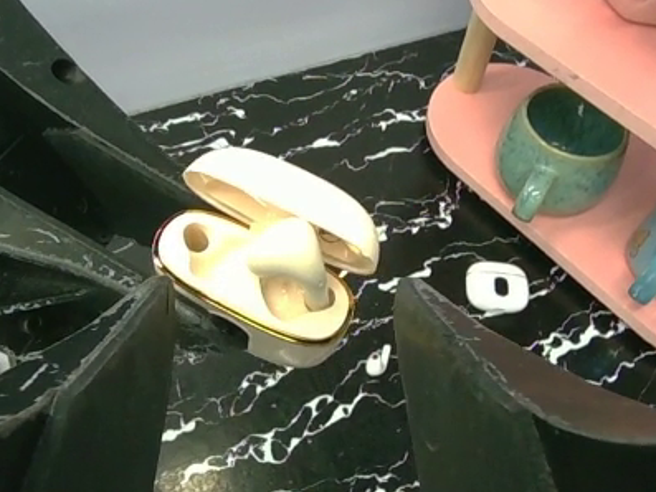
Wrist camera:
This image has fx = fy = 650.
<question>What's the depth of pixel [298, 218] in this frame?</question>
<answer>Approximately 15.2 cm.</answer>
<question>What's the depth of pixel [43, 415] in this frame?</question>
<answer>Approximately 7.4 cm.</answer>
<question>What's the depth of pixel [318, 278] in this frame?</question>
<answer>Approximately 15.3 cm.</answer>
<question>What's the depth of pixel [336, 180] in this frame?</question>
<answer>Approximately 65.3 cm.</answer>
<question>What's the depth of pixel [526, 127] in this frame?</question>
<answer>Approximately 55.4 cm.</answer>
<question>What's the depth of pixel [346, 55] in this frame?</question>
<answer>Approximately 75.6 cm.</answer>
